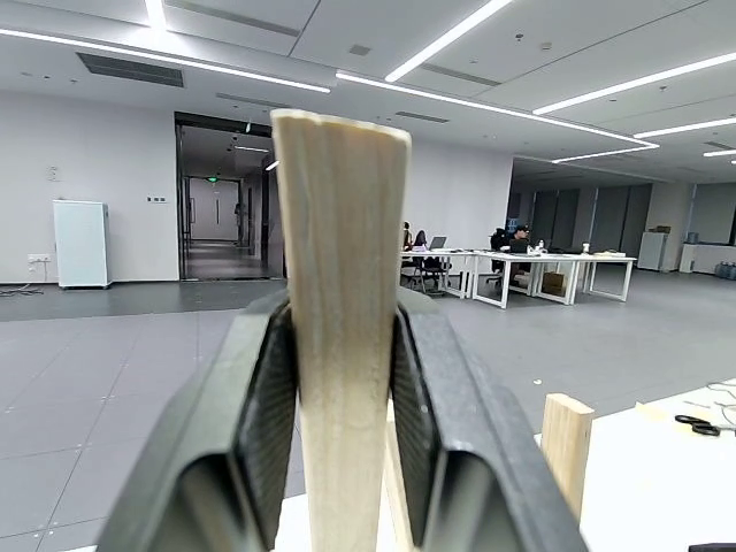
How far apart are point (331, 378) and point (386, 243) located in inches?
1.37

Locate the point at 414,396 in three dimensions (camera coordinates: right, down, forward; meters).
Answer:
(0.009, 0.019, 0.061)

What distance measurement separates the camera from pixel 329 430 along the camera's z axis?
0.291ft

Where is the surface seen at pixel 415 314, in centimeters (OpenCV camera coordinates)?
(1.1, 0.5, 7.5)

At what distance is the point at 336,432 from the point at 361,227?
5.3 cm

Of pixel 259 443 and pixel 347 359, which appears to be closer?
pixel 259 443

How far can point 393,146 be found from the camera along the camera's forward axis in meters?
0.066

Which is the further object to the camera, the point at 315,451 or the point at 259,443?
the point at 315,451

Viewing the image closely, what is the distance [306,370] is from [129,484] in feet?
0.128

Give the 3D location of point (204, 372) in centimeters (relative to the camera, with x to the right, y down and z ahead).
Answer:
(-2.9, 1.5, 6.2)

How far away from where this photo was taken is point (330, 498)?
0.324 ft

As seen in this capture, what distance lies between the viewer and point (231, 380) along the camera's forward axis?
0.060m

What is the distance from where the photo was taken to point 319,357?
0.260ft

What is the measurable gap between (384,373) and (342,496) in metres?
0.043

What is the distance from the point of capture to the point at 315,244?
7.0 cm

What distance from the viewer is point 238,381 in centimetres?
5.9

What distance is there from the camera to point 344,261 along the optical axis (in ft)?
0.234

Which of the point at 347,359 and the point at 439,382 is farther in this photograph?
the point at 347,359

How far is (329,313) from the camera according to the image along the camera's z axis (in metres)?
0.075

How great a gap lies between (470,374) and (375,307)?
0.025 m

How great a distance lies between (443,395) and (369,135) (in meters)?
0.048
